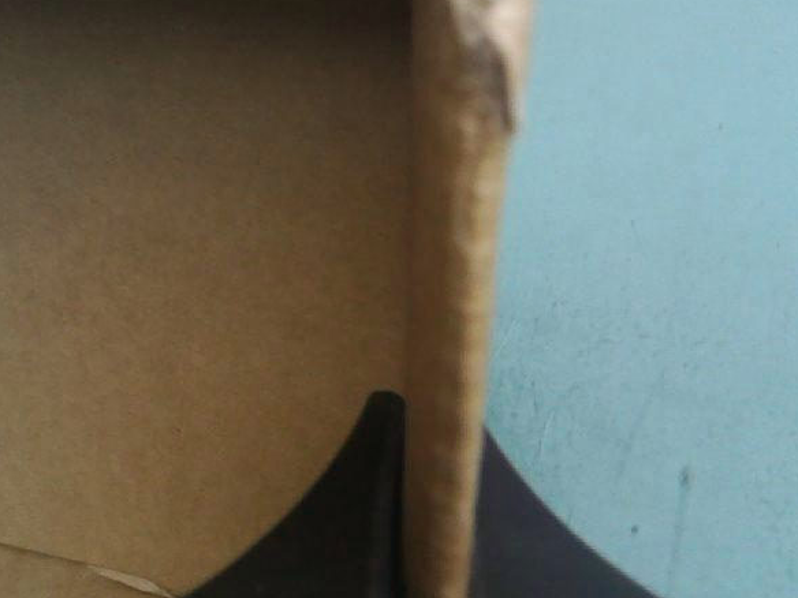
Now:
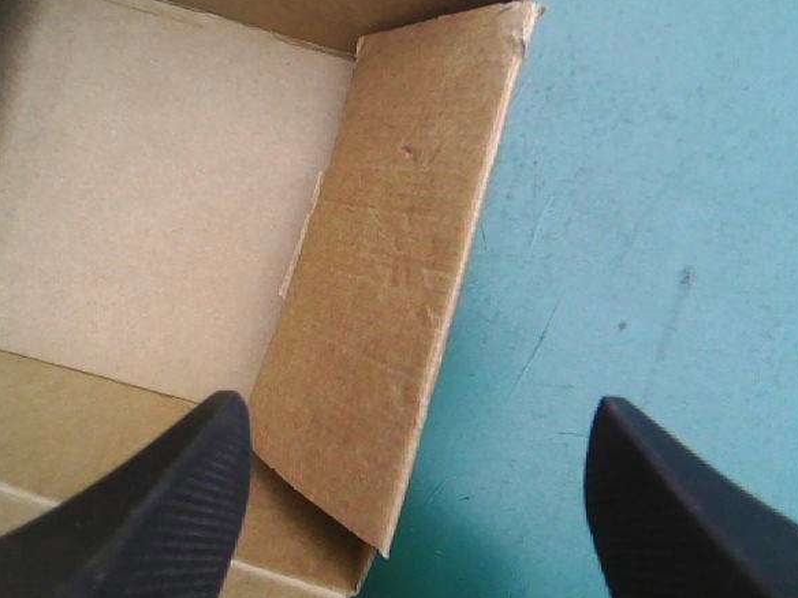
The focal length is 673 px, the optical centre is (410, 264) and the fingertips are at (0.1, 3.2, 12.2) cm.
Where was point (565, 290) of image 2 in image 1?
[576, 498]
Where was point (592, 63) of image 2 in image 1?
[569, 297]
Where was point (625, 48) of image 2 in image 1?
[594, 282]
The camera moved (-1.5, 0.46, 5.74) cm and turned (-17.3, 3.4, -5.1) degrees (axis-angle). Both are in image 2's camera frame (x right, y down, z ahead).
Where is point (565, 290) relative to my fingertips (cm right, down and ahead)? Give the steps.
In image 1: (576, 498)
Lens distortion: small
With the camera's turn undone = (576, 498) rotated by (17.3, -3.4, 5.1) degrees = (515, 296)
Shift in x = 515 − 565 = -50 px
Pixels from centre = 515 − 410 = 105 px
Depth = (focal length × move right − pixels from centre × move ahead) ÷ shift = (673 × (-1.5) − 105 × 5.74) ÷ (-50) = (-1009.5 − 602.7) ÷ (-50) = -1612.2 ÷ (-50) = 32.2 cm
Right of the camera = (x − centre x) × depth ÷ focal length = (565 − 410) × 32.2 ÷ 673 = 7.4 cm
Down from the camera = (y − centre y) × depth ÷ focal length = (290 − 264) × 32.2 ÷ 673 = 1.2 cm
Offset = (right, down, depth) − fingertips = (7.4, 1.2, 32.2) − (0.1, 3.2, 12.2) = (7.3, -2.0, 20.0) cm
Between the fingers? no
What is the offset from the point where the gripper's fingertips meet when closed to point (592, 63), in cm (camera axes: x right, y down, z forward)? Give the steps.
In image 1: (569, 297)
Lens distortion: small
With the camera's turn undone = (569, 297) rotated by (17.3, -3.4, 5.1) degrees = (537, 104)
Shift in x = 537 − 592 = -55 px
Pixels from centre = 537 − 410 = 127 px
Depth = (focal length × move right − pixels from centre × move ahead) ÷ shift = (673 × (-1.5) − 127 × 5.74) ÷ (-55) = (-1009.5 − 728.98) ÷ (-55) = -1738.48 ÷ (-55) = 31.6 cm
Right of the camera = (x − centre x) × depth ÷ focal length = (592 − 410) × 31.6 ÷ 673 = 8.5 cm
Down from the camera = (y − centre y) × depth ÷ focal length = (63 − 264) × 31.6 ÷ 673 = -9.4 cm
Offset = (right, down, depth) − fingertips = (8.5, -9.4, 31.6) − (0.1, 3.2, 12.2) = (8.4, -12.6, 19.4) cm
Between the fingers? no
